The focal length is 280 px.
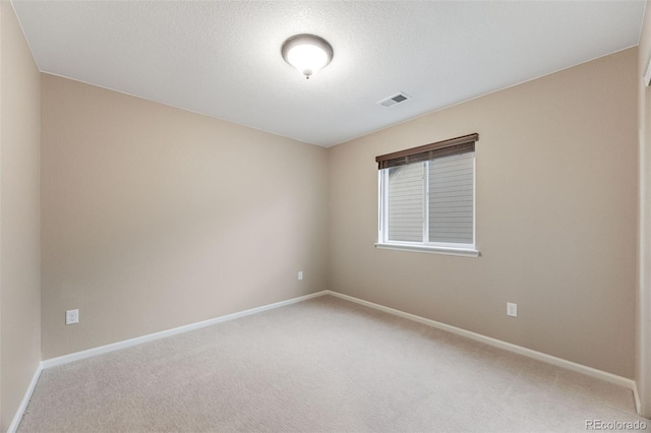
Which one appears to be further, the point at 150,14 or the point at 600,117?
the point at 600,117

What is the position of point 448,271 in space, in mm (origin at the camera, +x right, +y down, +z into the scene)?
(1341, 607, 3021)

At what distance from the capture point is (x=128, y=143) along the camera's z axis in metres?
2.72

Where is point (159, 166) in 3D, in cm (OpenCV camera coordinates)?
(-175, -53, 290)

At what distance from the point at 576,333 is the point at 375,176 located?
2.58 metres

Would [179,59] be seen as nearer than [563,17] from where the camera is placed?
No

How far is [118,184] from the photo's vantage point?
2662 millimetres

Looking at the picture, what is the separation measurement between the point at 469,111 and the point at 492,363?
240cm

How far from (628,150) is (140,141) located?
4.16 meters

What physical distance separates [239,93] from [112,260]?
2.01 meters

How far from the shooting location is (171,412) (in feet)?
5.74

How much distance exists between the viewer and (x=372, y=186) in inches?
154

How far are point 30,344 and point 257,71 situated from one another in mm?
2650

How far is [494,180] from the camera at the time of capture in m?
2.70

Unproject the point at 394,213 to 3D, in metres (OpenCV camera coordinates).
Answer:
(0.93, -0.03, 3.76)

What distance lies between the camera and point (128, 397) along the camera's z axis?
1.88m

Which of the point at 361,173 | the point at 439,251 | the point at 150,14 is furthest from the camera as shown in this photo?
the point at 361,173

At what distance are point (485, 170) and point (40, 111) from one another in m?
4.02

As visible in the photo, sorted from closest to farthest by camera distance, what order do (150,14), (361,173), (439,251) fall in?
(150,14) < (439,251) < (361,173)

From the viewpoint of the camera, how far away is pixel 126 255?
269 centimetres

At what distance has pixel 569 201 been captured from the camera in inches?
89.0

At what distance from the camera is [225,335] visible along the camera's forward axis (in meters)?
2.91
